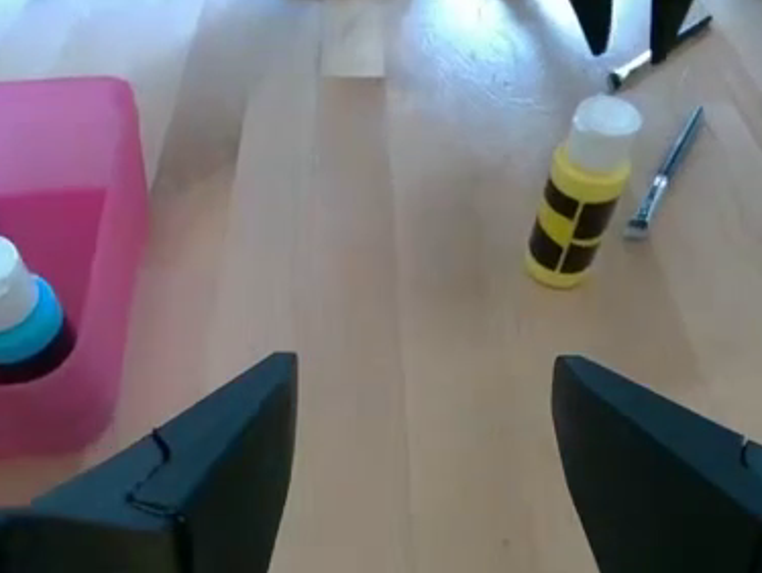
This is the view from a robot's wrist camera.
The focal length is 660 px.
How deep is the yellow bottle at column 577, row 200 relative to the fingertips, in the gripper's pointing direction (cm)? 19.1 cm
